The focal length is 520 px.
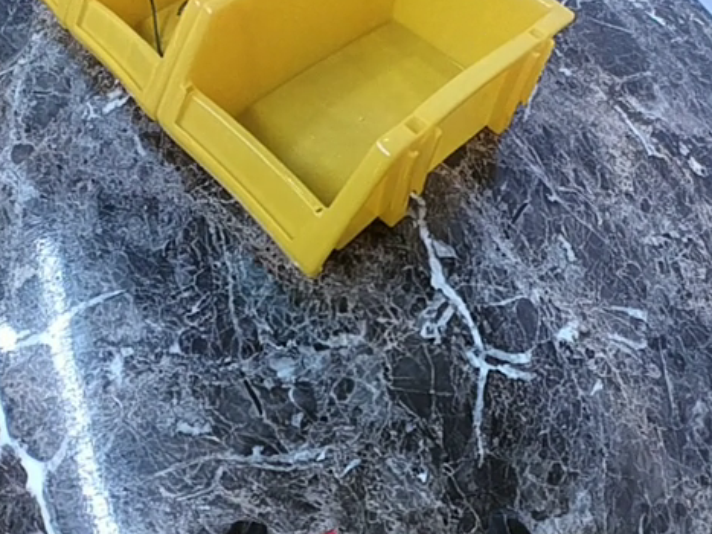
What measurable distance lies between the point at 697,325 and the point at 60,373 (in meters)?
0.333

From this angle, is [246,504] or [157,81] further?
[157,81]

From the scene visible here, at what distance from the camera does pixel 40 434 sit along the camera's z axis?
208 millimetres

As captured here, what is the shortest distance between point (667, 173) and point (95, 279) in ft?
1.106

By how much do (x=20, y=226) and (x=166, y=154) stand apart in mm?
94

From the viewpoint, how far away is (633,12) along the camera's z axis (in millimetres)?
356

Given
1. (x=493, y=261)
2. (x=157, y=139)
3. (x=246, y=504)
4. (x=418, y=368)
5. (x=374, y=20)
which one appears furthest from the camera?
(x=374, y=20)

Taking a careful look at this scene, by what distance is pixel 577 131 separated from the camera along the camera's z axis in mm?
295

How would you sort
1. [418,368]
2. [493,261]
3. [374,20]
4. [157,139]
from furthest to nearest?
1. [374,20]
2. [157,139]
3. [493,261]
4. [418,368]

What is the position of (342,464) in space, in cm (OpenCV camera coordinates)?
(-0.6, 8.4, 21.3)

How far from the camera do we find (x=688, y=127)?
0.307 metres

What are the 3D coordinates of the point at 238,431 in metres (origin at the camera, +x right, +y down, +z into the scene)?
(-0.051, 0.071, 0.217)

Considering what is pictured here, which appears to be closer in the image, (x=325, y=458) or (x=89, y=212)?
(x=325, y=458)

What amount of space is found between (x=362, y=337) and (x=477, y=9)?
189mm

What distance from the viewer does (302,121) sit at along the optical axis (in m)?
0.281

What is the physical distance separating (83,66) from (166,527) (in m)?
0.284

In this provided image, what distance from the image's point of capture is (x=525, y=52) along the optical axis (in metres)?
0.213

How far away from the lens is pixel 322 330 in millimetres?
237

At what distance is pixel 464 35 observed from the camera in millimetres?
285

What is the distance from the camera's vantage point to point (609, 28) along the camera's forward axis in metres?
0.342

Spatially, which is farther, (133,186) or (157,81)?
(133,186)

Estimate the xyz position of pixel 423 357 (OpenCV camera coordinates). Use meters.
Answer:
(0.030, 0.041, 0.234)

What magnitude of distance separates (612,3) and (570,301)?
0.277m
